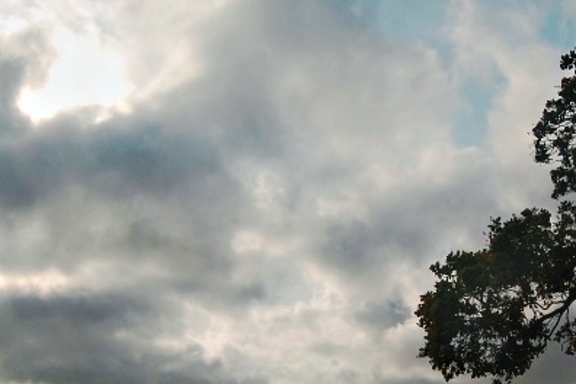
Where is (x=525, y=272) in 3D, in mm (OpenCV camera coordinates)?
(5712, 1935, 16784)

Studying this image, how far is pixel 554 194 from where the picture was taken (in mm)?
17905

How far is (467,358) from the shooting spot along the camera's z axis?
1770 cm

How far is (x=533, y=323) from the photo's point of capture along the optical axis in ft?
56.7

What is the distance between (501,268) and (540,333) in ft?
6.60

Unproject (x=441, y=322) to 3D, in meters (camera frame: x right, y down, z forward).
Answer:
(3.80, 3.22, 17.47)

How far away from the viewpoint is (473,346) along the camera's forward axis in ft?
57.8

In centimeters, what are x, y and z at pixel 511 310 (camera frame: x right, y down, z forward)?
(543, 288, 1698)

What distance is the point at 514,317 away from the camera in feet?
55.8

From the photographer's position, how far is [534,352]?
57.2 feet

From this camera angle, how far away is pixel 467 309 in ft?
57.3

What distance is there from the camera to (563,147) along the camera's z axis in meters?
18.1

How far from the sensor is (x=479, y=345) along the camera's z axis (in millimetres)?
17590
